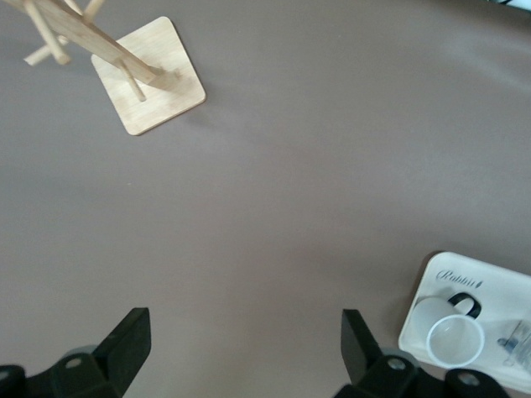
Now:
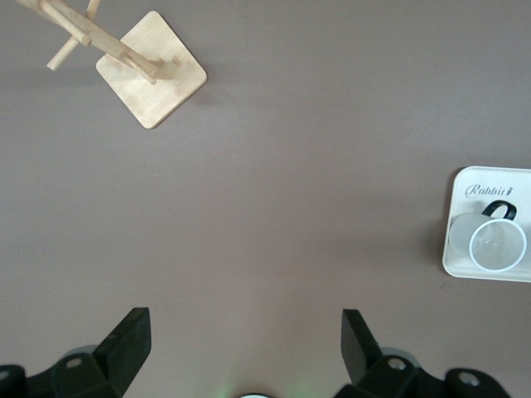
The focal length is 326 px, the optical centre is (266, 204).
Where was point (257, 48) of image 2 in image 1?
[263, 81]
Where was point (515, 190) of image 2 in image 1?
[484, 284]
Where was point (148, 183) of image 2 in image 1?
[119, 190]
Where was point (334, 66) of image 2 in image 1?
[337, 120]
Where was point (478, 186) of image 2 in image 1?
[450, 273]
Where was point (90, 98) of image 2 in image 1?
[77, 88]
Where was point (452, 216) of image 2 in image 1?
[419, 295]
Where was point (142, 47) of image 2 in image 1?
[144, 50]
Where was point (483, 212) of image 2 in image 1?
[449, 300]
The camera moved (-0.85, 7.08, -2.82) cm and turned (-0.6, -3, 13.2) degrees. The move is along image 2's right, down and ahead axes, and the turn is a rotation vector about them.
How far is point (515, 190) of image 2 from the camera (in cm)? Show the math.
Same point in image 1: (484, 284)
Lens distortion: small
Corrected for the turn = (484, 284) rotated by (0.6, 3, -13.2) degrees = (522, 228)
Shift in y = 228 - 190 = 38 px
Pixels from centre = 228 - 204 = 24 px
Depth = (focal length * move down - pixels from centre * move ahead) / shift = (326 * 7.08 - 24 * (-2.82)) / 38 = (2308.08 - (-67.68)) / 38 = 2375.76 / 38 = 62.5 cm
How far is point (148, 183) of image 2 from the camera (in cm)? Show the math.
Same point in image 1: (119, 190)
Lens distortion: small
Corrected for the turn = (119, 190) rotated by (0.6, 3, -13.2) degrees = (139, 218)
Shift in y = 218 - 183 = 35 px
Pixels from centre = 218 - 204 = 14 px
Depth = (focal length * move down - pixels from centre * move ahead) / shift = (326 * 7.08 - 14 * (-2.82)) / 35 = (2308.08 - (-39.48)) / 35 = 2347.56 / 35 = 67.1 cm
